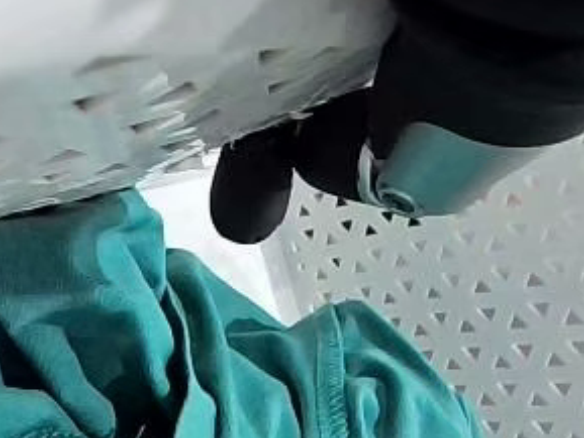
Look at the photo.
Input: Out of the spot at pixel <380, 126> and the spot at pixel <300, 219>, which is closer in?
Output: The spot at pixel <380, 126>
Input: From the viewpoint of this shot, is the spot at pixel <144, 61> under 10 cm away?
Output: Yes
Input: Compute the depth of the spot at pixel <247, 95> in camera coordinates.
Output: 8.4 cm
Input: Which is at less depth: the spot at pixel <338, 37> or the spot at pixel <332, 249>?
Output: The spot at pixel <338, 37>
Input: What's the 3D distance the spot at pixel <380, 126> to the spot at pixel <41, 158>?
Output: 4.7 cm
Input: How far is the spot at pixel <41, 158> from me, looking through this camera?
Output: 7.4 cm
